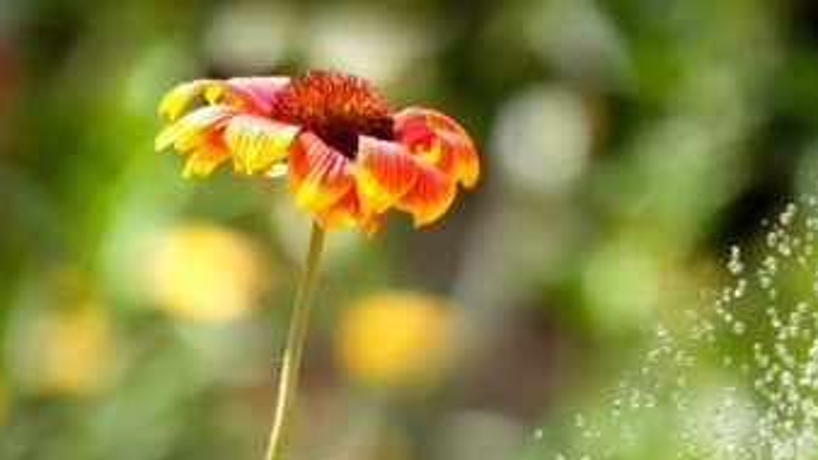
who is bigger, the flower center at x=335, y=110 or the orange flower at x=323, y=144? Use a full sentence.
Of the flower center at x=335, y=110 and the orange flower at x=323, y=144, the bigger one in real life is the orange flower.
